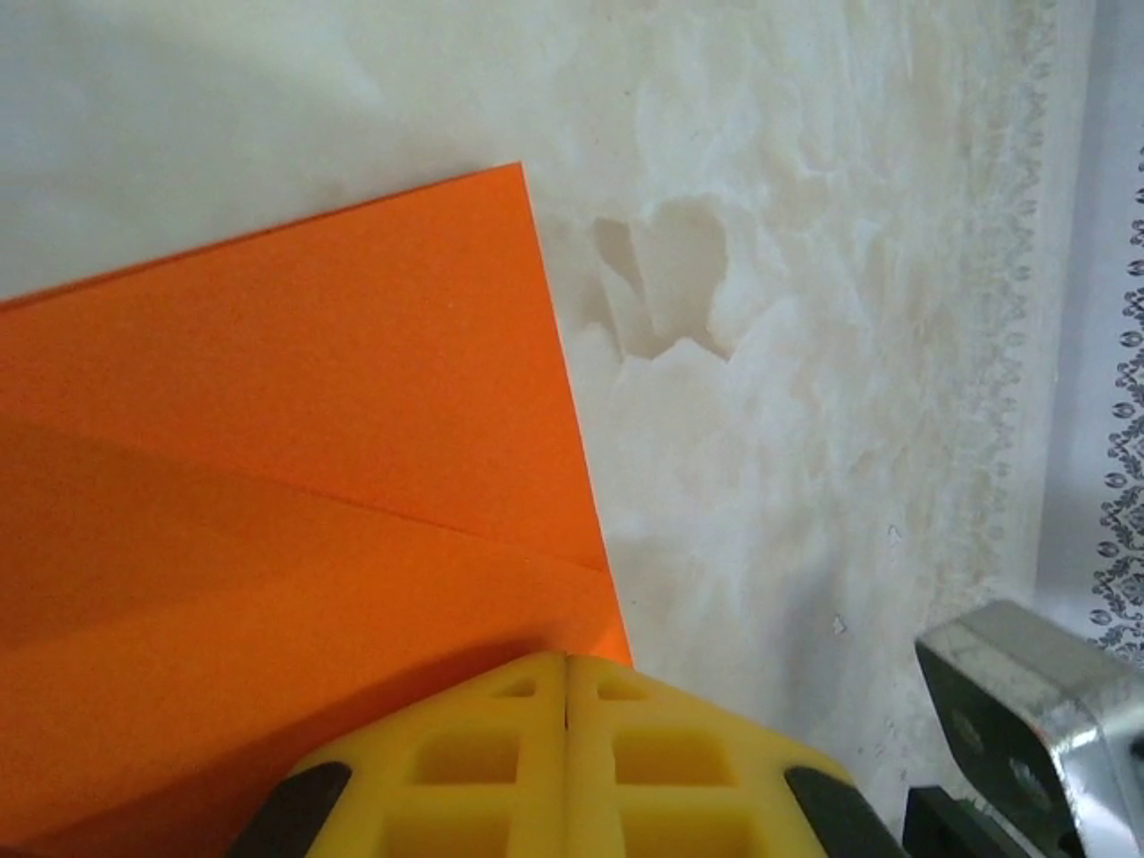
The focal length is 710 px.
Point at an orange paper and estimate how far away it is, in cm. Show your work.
Location: (295, 490)
Edge pixels: (205, 251), (313, 744)
Apparent span = sqrt((313 - 205)**2 + (744 - 251)**2) = 505 px
Physical span ~ 4.7 cm
Depth = focal length * physical span / apparent span = 710 * 4.7 / 505 = 6.6 cm
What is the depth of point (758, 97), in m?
0.134
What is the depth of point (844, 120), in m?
0.169
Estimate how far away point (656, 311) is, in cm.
11.4
